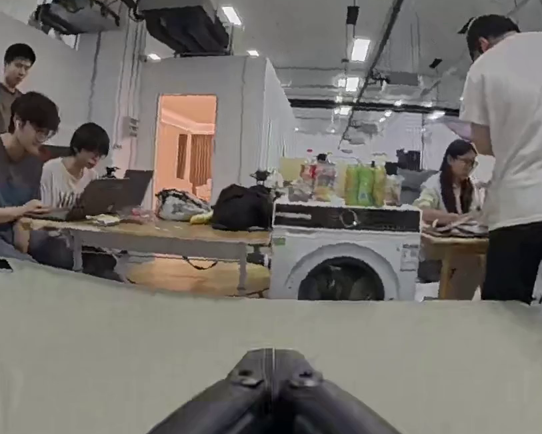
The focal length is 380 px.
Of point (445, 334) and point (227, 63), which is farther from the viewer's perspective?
point (227, 63)

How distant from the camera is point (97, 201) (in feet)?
4.56

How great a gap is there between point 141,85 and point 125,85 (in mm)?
389

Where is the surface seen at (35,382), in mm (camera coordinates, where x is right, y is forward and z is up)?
(-392, 521, -284)

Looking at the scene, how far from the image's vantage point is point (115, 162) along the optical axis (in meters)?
6.00

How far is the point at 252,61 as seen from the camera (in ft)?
20.58

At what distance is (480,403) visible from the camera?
0.53m

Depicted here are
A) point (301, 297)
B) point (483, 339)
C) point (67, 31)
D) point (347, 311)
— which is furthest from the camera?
point (67, 31)

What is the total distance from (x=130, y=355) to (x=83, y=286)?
1.695 ft

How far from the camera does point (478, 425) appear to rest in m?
0.47

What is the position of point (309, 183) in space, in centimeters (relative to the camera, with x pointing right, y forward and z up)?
(17.7, 174.8, 15.4)

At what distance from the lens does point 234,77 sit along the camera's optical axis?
6309mm

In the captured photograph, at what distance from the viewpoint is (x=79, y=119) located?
579.2cm

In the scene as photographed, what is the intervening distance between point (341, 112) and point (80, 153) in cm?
711.4

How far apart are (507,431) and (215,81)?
21.660 feet

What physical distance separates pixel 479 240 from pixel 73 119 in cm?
625.0

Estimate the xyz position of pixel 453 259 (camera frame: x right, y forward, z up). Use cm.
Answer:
(72.7, 140.0, -17.9)

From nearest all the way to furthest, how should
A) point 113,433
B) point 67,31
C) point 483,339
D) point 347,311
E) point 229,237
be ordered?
point 113,433, point 483,339, point 347,311, point 229,237, point 67,31

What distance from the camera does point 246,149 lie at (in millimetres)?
6435

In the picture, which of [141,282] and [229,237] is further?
[141,282]

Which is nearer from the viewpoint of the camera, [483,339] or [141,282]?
[483,339]

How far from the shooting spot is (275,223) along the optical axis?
146.3 cm

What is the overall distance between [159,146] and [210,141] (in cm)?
94.9
